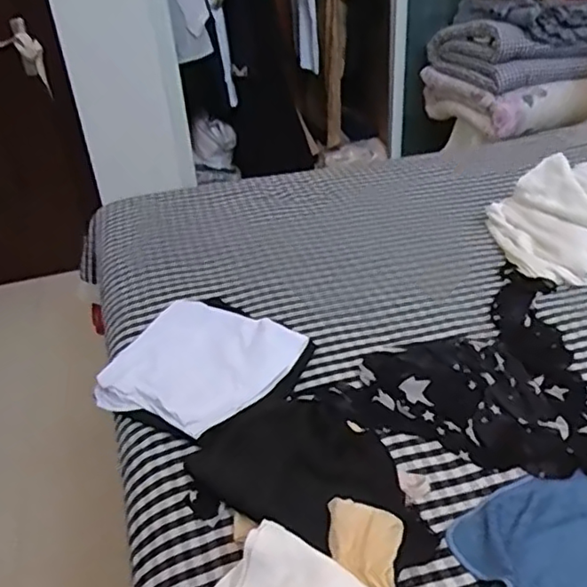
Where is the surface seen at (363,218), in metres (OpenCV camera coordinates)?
(0.168, -0.177, 1.503)

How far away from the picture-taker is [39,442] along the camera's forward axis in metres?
1.932

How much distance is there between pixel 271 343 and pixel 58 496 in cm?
121.7

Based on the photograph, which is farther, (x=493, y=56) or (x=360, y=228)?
(x=493, y=56)

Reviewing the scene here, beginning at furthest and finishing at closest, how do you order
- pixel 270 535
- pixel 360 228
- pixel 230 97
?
pixel 230 97
pixel 360 228
pixel 270 535

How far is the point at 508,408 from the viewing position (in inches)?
33.91

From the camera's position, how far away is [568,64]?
2398 millimetres

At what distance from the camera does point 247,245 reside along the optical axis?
141.4 centimetres

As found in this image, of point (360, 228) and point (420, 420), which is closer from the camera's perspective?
point (420, 420)

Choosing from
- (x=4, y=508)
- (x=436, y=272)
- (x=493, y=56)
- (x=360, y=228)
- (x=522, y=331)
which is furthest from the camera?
(x=493, y=56)

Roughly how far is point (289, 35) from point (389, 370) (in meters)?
2.215

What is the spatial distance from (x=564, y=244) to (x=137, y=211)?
3.279 ft

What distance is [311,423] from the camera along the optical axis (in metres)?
0.833

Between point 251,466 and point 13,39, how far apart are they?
189.9cm

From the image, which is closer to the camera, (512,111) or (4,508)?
(4,508)

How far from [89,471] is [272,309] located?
3.470 ft

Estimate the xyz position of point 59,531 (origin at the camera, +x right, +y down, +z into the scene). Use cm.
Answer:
(-69.4, 70.7, 179.5)

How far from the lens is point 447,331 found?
1057 mm

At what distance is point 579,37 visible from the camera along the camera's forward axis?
7.637ft

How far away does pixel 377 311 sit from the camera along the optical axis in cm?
115.7

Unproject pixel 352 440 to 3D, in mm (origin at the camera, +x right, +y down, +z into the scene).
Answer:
(81, 200, 833)

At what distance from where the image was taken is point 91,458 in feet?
6.273

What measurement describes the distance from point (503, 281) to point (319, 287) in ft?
1.179
